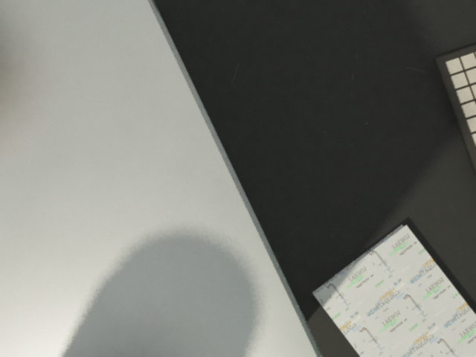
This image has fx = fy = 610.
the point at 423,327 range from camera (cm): 73
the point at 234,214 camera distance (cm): 28
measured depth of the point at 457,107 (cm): 75
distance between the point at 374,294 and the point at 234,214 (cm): 49
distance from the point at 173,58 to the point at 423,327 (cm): 56
